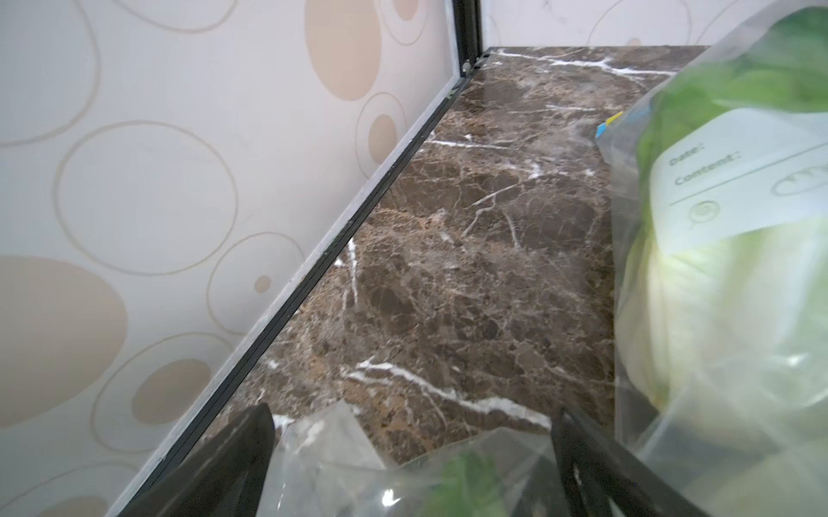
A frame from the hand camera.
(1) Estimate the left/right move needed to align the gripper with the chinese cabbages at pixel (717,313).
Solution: right: 4.7 inches
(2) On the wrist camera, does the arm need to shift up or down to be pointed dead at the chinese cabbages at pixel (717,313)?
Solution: up
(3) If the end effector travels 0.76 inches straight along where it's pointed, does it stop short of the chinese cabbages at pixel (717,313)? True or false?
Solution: true
